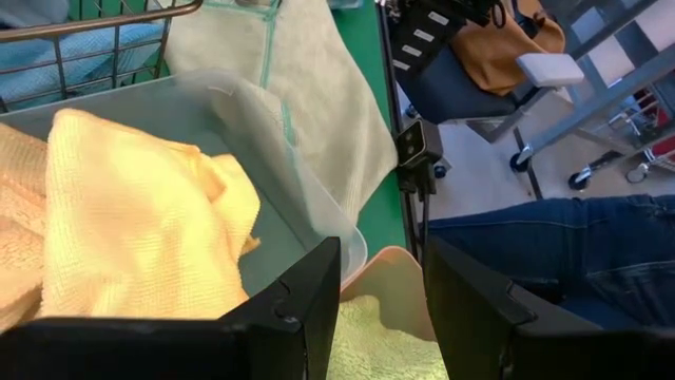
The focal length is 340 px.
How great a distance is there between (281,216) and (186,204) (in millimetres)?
130

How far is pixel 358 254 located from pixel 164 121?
0.179 metres

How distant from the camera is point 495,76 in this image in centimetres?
116.4

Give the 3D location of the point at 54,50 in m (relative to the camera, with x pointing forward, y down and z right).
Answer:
(0.186, -0.079, -0.157)

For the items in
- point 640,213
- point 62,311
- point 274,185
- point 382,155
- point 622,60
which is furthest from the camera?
point 622,60

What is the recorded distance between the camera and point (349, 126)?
1.180ft

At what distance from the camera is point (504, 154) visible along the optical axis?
2.237 metres

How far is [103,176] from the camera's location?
0.483 ft

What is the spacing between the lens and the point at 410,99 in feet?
3.642

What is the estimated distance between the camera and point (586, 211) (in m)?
0.693

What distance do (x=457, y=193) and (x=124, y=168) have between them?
5.971 ft

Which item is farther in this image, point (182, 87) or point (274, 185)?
point (274, 185)

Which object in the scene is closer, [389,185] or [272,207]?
[272,207]

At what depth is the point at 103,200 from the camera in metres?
0.143

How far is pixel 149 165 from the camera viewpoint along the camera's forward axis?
169mm

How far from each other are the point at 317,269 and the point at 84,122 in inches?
5.76

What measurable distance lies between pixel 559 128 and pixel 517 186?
0.415m

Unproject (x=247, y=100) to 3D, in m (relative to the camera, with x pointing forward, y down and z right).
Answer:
(0.262, -0.071, -0.072)

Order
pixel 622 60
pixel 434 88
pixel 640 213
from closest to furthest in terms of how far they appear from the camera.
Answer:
pixel 640 213
pixel 434 88
pixel 622 60

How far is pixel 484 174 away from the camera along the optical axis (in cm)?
202.2

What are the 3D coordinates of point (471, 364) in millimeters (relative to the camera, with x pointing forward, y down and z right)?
(71, 36, 28)

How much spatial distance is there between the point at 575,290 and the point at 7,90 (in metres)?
0.841

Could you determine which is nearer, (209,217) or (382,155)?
(209,217)
